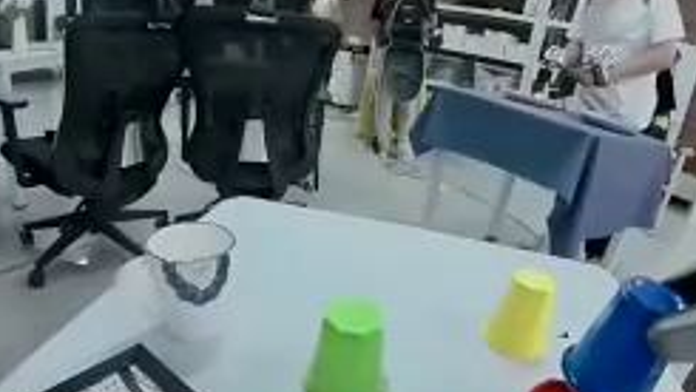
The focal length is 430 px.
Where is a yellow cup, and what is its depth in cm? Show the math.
Pixel: (521, 328)
Edge pixels: (507, 356), (547, 278)
Size in the image = sqrt((547 - 507)^2 + (356 - 278)^2) = 88 px
Physical size ≈ 9.1 cm
Distance = focal length * physical size / size in the image = 430 * 9.1 / 88 = 44.5 cm
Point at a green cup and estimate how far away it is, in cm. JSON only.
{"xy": [345, 384], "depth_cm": 32.0}
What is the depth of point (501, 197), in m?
2.296
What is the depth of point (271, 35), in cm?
124.3
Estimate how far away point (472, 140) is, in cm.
161.9
